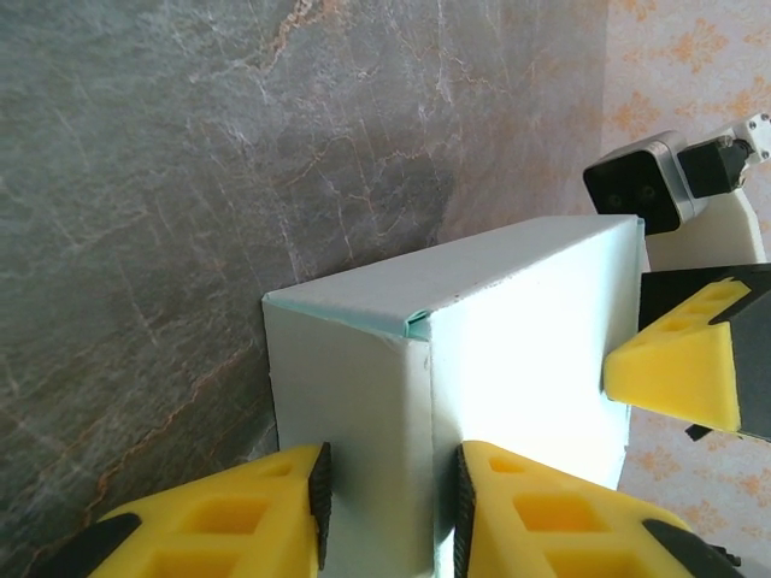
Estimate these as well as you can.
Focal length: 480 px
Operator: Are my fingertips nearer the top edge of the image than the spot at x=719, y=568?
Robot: Yes
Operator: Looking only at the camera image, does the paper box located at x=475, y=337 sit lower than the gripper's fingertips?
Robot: No
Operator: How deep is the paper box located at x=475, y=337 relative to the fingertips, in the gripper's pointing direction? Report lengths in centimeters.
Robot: 0.8 centimeters
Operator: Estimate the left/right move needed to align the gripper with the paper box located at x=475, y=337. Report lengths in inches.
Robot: Right: 0.7 inches
